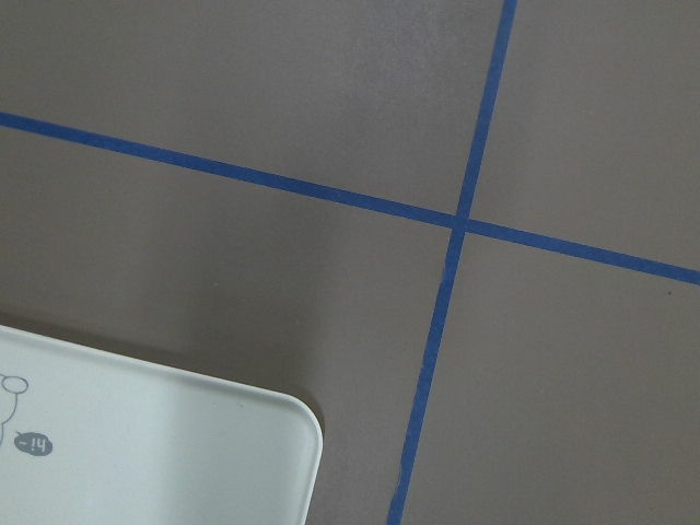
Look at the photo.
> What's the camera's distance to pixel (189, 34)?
38.0 cm.
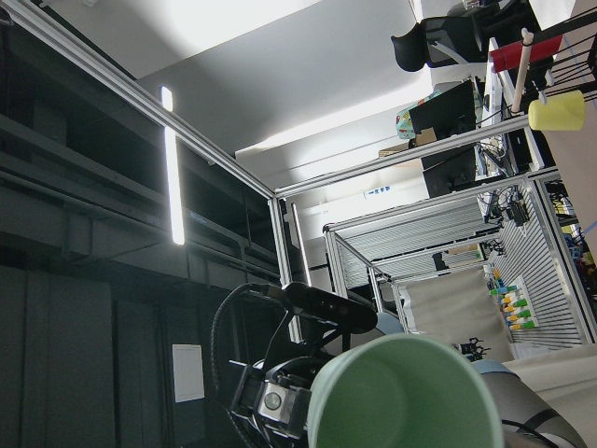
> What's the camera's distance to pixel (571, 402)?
155.1 cm.
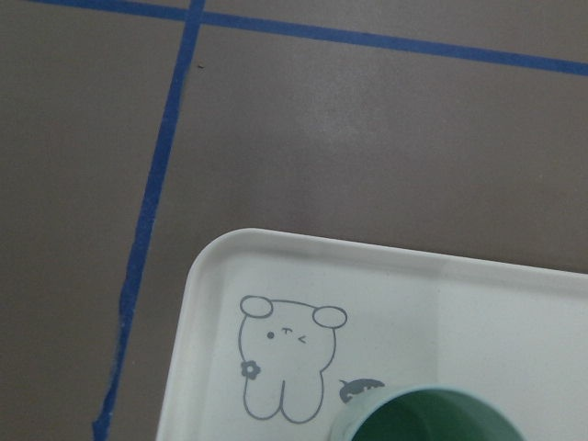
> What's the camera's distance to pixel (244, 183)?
26.1 cm.
